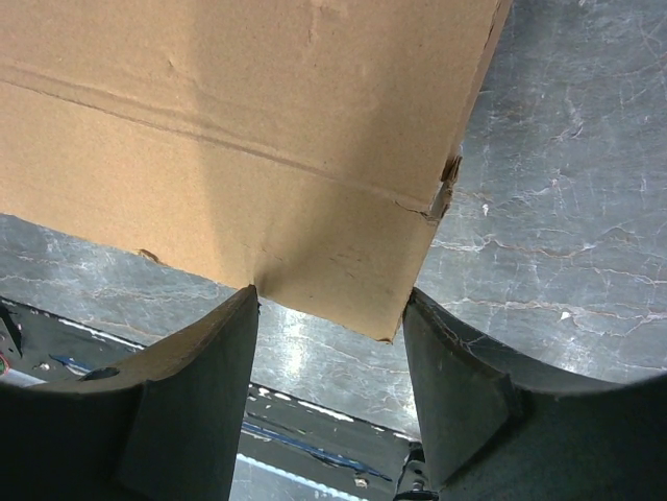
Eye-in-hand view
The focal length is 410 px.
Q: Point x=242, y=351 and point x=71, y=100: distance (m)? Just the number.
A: 0.10
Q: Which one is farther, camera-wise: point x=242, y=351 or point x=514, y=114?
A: point x=514, y=114
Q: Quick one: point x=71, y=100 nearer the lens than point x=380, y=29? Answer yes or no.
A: no
